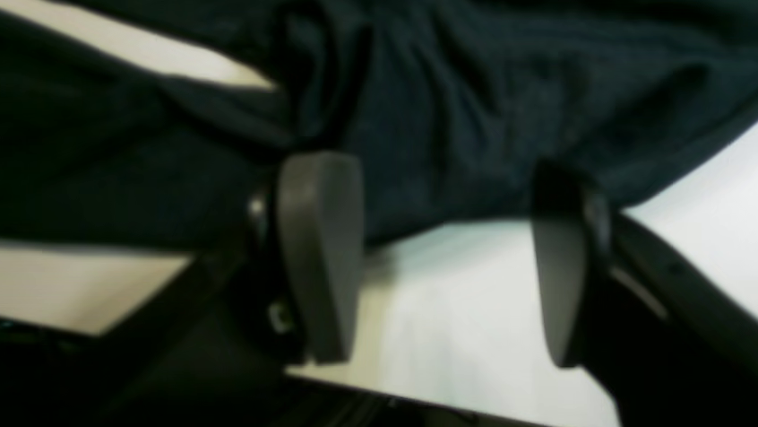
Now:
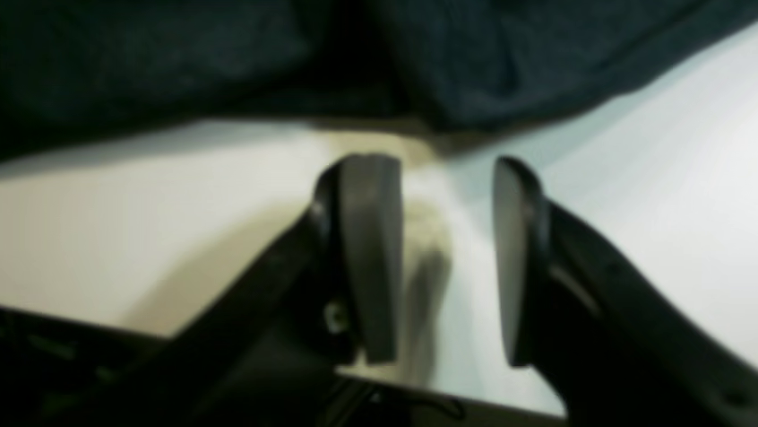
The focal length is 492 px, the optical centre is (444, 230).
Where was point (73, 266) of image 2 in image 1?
hidden
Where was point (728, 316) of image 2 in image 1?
hidden
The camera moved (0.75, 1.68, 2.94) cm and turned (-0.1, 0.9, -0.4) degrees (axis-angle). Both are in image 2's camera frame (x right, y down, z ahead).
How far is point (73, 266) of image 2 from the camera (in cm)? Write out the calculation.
Same point in image 1: hidden, so can't triangulate
Depth ≈ 13.7 cm
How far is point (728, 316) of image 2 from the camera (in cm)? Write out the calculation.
Same point in image 1: hidden, so can't triangulate
Depth ≈ 12.8 cm
